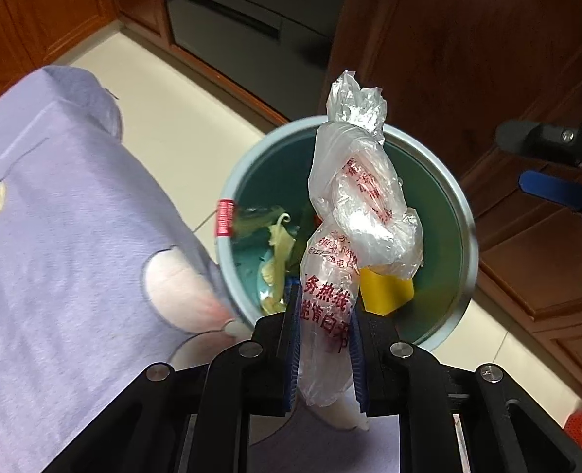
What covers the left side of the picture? Purple-grey fabric with pale spots
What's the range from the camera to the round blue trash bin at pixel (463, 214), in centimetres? approximately 25.0 cm
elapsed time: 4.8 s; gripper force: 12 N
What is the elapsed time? 4.8 s
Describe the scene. A black gripper holds a crumpled, translucent plastic bag with red writing above an open round container that has some items in it. A cloth with pale spots is on the left, and the light tiled floor is bordered by brown wooden furniture or panels.
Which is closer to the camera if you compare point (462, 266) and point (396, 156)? point (462, 266)
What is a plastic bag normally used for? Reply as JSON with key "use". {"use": "carrying or holding items"}
